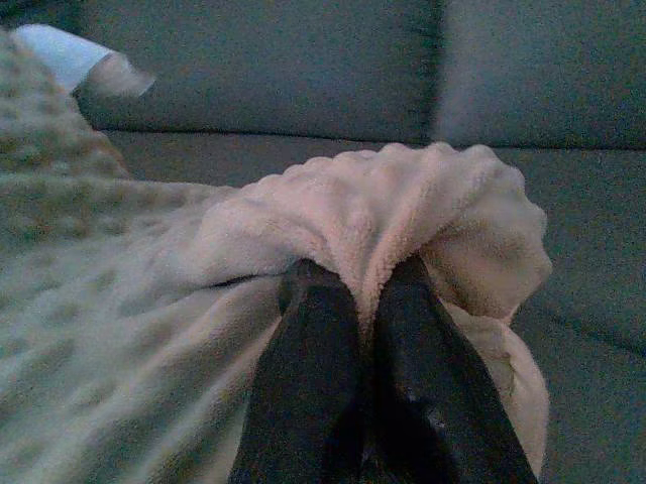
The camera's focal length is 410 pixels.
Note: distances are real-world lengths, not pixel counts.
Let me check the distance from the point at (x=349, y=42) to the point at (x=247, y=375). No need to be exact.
522 mm.

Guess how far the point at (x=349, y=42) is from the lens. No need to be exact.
524 mm.

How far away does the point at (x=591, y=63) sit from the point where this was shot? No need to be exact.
468 mm.

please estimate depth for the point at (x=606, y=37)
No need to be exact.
458 mm.

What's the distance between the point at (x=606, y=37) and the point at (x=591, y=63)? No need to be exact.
27 mm.

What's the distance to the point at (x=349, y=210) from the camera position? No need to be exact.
92 mm.

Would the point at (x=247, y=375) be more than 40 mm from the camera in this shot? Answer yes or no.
Yes.

